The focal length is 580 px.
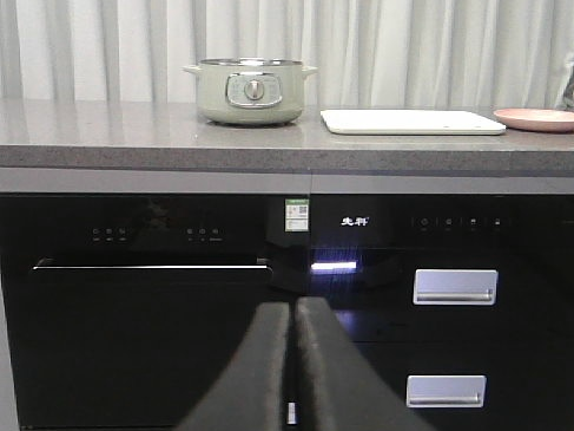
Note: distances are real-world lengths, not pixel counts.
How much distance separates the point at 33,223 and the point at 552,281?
3.263ft

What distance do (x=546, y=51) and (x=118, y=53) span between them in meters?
1.221

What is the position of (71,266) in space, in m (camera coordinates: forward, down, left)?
(1.103, 0.094, 0.402)

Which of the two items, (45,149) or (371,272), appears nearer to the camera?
(45,149)

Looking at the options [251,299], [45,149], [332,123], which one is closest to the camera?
[45,149]

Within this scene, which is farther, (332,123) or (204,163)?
(332,123)

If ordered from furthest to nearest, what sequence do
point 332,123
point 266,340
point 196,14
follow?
point 196,14 → point 332,123 → point 266,340

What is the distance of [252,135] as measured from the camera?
1137 millimetres

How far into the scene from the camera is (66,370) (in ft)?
3.917

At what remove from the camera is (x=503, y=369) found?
1.173 m

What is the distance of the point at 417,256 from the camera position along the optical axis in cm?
108.7

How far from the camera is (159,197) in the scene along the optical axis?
3.377 feet

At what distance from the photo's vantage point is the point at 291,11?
163.9 cm

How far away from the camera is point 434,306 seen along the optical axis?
1.114 metres

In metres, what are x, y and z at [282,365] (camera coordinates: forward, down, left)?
(0.091, 0.023, 0.001)

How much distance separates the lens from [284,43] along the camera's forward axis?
1665 mm

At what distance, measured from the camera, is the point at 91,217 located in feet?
3.410

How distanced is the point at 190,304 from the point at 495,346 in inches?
23.42

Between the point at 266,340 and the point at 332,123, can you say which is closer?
the point at 266,340

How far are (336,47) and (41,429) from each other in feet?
3.965

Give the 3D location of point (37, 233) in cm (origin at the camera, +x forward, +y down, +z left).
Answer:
(104.7, 3.1, 44.3)

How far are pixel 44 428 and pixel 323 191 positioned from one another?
76.7 centimetres

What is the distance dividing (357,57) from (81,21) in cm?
78.4
